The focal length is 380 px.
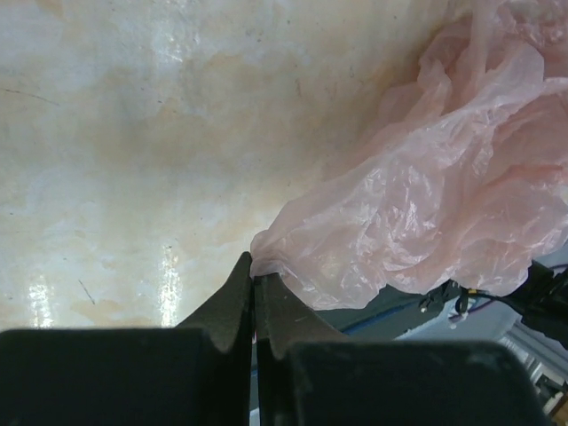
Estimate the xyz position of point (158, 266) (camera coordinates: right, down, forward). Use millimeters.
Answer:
(-72, 31, 215)

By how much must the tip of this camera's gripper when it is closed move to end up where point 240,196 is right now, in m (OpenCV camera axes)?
(-0.015, -0.029, 0.077)

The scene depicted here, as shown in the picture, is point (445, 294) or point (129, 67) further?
point (445, 294)

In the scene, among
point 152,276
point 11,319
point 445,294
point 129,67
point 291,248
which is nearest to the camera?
point 291,248

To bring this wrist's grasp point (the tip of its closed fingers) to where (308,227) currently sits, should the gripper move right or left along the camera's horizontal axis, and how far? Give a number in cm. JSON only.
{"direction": "right", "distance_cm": 1.9}

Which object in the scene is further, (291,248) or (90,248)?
(90,248)

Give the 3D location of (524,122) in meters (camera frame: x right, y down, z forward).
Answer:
(0.133, -0.051, 0.222)

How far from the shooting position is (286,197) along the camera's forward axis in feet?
0.819

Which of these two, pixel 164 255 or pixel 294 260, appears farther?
pixel 164 255

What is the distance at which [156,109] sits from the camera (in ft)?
0.560

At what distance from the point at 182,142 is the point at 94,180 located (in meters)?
0.045

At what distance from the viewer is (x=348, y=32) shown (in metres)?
0.214

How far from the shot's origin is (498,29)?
0.225m

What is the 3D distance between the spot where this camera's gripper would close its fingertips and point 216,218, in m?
0.082

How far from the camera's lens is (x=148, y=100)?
6.56 inches

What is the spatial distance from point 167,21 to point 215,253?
0.133 m

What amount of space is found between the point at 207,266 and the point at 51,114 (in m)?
0.126

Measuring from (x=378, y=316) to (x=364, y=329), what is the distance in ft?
0.077

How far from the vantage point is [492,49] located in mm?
222

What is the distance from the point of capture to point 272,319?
0.084m

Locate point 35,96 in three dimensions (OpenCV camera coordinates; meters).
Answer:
(-0.096, -0.045, 0.139)

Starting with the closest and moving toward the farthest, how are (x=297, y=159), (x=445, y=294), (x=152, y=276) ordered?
(x=152, y=276), (x=297, y=159), (x=445, y=294)

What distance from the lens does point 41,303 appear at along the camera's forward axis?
0.183 m

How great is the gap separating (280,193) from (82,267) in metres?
0.121

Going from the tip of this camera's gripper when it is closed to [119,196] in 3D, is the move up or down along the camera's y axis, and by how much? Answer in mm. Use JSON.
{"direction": "up", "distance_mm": 27}

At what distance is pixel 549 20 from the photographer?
0.240 meters
